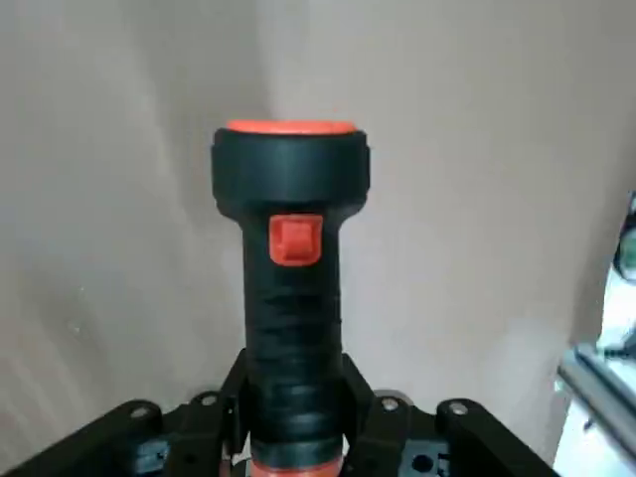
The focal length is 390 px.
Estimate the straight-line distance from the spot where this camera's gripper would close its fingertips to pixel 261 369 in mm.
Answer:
41

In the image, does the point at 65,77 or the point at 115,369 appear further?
the point at 115,369

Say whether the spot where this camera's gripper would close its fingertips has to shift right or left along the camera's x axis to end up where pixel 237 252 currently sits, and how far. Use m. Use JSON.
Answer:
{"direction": "left", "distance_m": 0.058}

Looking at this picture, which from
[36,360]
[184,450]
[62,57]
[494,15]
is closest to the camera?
[184,450]

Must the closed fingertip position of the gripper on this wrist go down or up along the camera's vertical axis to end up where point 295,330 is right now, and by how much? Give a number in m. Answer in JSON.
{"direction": "up", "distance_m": 0.025}

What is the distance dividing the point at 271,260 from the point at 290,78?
0.610 ft

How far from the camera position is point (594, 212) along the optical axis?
0.344 metres

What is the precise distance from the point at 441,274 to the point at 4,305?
0.362 m

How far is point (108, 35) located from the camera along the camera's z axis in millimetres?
230

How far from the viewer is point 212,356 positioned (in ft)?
1.156

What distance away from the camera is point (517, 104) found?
28.7 centimetres

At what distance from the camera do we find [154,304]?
12.61 inches

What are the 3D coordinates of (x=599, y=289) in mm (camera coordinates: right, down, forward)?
(284, 46, 387)

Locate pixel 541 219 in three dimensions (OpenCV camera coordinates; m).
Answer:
(0.195, -0.022, 0.337)

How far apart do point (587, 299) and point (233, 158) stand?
0.420 metres

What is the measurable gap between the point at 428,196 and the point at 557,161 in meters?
0.112

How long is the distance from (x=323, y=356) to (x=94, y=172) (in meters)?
0.232

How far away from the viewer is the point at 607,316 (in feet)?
1.333

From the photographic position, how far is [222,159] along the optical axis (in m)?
0.106

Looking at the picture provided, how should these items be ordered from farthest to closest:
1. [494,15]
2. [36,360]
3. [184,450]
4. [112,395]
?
[112,395], [36,360], [494,15], [184,450]

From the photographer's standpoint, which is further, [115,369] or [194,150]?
[115,369]

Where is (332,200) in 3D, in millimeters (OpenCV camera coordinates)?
(3, -12, 106)

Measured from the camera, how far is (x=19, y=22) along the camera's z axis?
0.734ft

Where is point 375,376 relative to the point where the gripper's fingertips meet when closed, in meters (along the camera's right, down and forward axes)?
(0.064, 0.082, 0.229)

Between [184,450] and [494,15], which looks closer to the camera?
[184,450]

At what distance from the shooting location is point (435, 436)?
0.313ft

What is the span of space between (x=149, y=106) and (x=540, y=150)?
29.4 centimetres
